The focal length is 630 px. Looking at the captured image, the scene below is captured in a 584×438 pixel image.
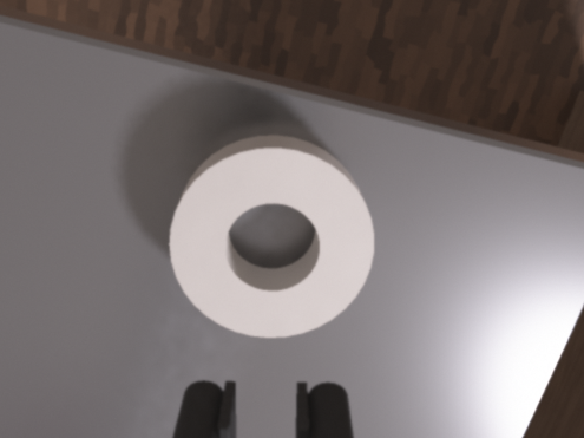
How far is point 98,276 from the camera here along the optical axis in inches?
9.19

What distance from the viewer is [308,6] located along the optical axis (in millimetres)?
857

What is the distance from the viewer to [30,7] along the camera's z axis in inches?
33.18

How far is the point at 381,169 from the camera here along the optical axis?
0.224 m

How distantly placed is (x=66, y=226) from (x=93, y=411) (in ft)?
0.263

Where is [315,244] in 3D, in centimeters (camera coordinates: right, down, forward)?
(0.8, 0.9, 22.5)

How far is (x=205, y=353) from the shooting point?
0.246 meters

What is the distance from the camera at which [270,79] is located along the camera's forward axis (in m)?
0.224

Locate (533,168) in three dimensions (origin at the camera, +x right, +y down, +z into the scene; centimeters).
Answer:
(8.7, -1.8, 22.6)

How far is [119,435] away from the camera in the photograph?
10.15 inches

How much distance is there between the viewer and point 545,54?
35.10 inches

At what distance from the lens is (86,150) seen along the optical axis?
217 millimetres

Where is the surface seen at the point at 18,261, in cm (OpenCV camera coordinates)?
(-10.0, 1.6, 23.0)
